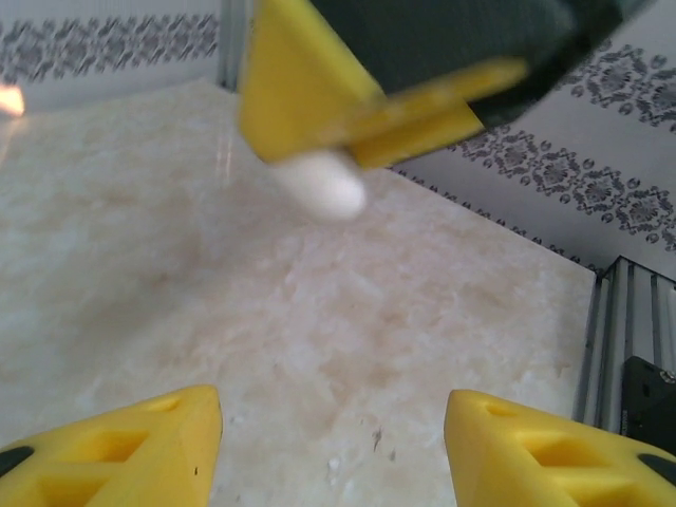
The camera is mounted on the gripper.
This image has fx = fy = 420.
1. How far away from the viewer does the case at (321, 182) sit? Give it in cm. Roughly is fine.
It's 11cm away.
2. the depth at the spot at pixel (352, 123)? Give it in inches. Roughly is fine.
4in or so.
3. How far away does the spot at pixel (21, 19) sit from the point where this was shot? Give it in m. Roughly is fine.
The camera is 0.49m from the spot at pixel (21, 19).
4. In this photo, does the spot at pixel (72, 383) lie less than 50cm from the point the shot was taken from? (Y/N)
Y
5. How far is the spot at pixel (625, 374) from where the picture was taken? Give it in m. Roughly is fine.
That's 0.40m.
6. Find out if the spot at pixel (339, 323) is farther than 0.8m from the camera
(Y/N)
N
